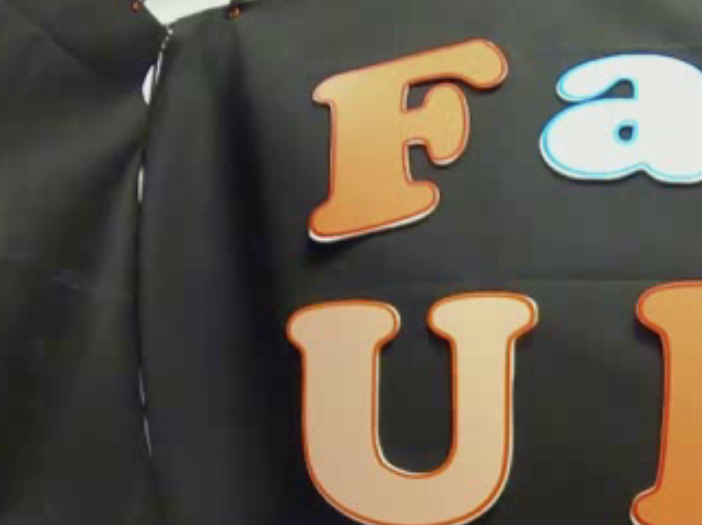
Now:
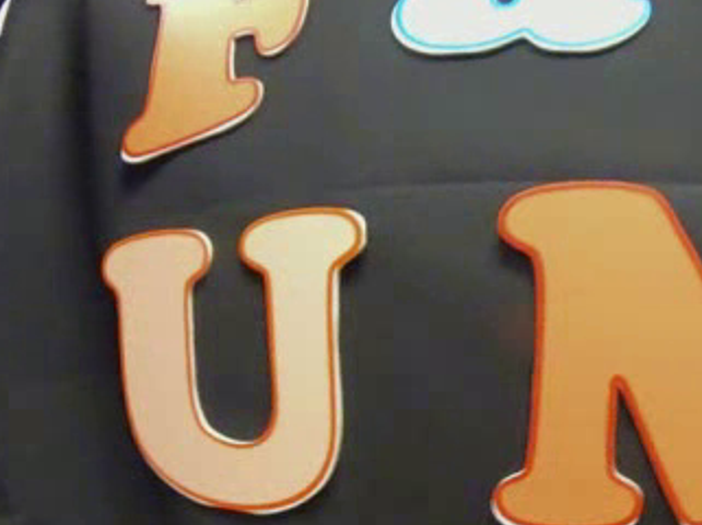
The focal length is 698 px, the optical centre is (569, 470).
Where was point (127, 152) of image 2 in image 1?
[315, 231]
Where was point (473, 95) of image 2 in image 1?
[607, 211]
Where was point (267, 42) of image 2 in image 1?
[438, 153]
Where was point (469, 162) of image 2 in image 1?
[608, 263]
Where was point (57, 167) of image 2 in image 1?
[220, 234]
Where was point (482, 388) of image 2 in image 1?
[621, 426]
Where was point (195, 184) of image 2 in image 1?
[375, 263]
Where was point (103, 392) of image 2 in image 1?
[263, 435]
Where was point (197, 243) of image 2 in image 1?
[386, 313]
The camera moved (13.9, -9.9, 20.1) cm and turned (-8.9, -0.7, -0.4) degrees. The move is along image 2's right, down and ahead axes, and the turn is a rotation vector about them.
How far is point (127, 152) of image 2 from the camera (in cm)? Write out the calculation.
In image 1: (315, 231)
Lens distortion: too large to triangulate
Depth ~ 55.2 cm
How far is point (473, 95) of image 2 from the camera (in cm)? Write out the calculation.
In image 1: (607, 211)
Lens distortion: too large to triangulate
Depth ~ 51.2 cm
